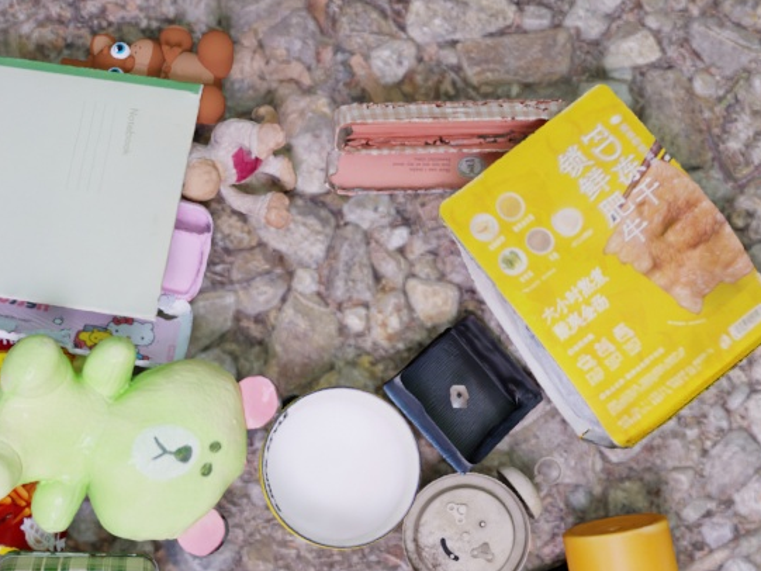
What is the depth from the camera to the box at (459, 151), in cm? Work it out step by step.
Opposite edges: (334, 114), (561, 109)
Real size parallel to the image plane ~ 17.2 cm
Size in the image = sqrt((561 - 334)**2 + (114 - 109)**2) = 227 px
Focal length ~ 1290 px
Distance from the camera = focal length * real size / size in the image = 1290 * 17.2 / 227 = 97.7 cm
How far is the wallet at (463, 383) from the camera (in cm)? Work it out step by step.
Opposite edges: (420, 434), (508, 352)
Real size parallel to the image plane ~ 8.9 cm
Size in the image = sqrt((508 - 420)**2 + (434 - 352)**2) = 120 px
Distance from the camera = focal length * real size / size in the image = 1290 * 8.9 / 120 = 95.7 cm
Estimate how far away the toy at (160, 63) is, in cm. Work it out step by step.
Opposite edges: (64, 58), (211, 126)
Real size parallel to the image plane ~ 12.1 cm
Size in the image = sqrt((211 - 64)**2 + (126 - 58)**2) = 162 px
Distance from the camera = focal length * real size / size in the image = 1290 * 12.1 / 162 = 96.4 cm
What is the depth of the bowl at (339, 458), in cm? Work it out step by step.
Opposite edges: (259, 465), (420, 465)
Real size parallel to the image plane ~ 11.9 cm
Size in the image = 420 - 259 = 161 px
Distance from the camera = focal length * real size / size in the image = 1290 * 11.9 / 161 = 95.3 cm
